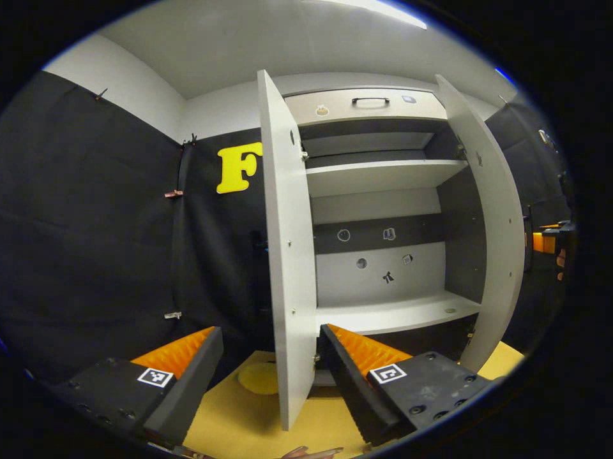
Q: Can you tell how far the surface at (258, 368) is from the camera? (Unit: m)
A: Its depth is about 0.662 m.
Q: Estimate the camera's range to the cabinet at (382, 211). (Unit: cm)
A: The cabinet at (382, 211) sits about 72.6 cm away.
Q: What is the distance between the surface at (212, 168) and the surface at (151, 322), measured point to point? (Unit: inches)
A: I get 40.7 in.
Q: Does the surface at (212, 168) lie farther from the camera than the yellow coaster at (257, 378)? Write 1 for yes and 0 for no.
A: 1
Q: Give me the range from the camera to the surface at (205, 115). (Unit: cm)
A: Close to 142.9 cm.
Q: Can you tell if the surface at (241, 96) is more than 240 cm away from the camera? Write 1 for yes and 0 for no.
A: 0
